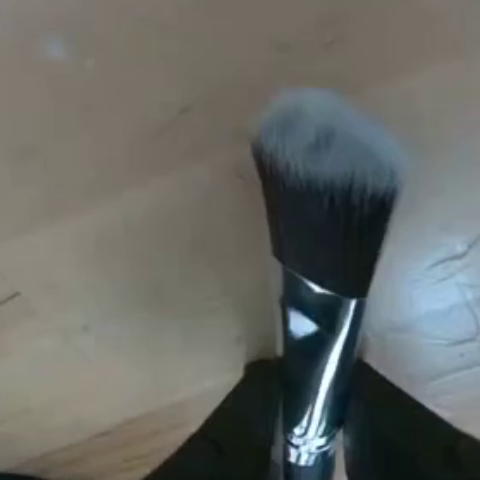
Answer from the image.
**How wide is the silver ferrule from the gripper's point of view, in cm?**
1.1 cm

